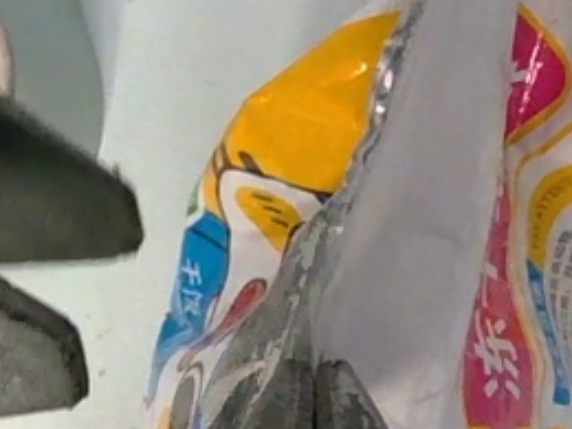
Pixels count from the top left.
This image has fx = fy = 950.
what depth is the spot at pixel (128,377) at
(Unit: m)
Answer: 0.450
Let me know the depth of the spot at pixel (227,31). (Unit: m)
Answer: 0.442
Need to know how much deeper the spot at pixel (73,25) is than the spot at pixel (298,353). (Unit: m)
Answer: 0.318
